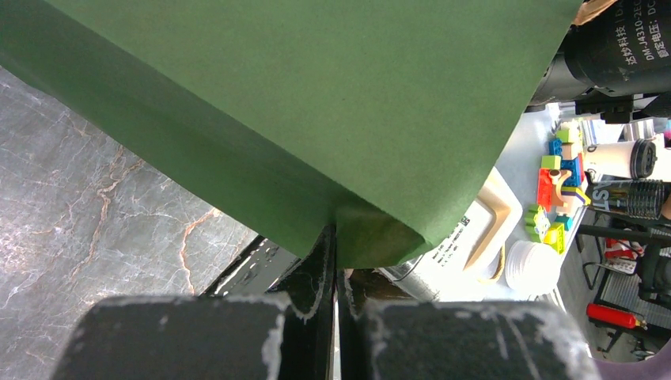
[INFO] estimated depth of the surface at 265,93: 10 centimetres.
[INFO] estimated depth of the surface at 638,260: 302 centimetres.
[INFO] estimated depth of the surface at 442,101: 10 centimetres.
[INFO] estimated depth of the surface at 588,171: 80 centimetres.
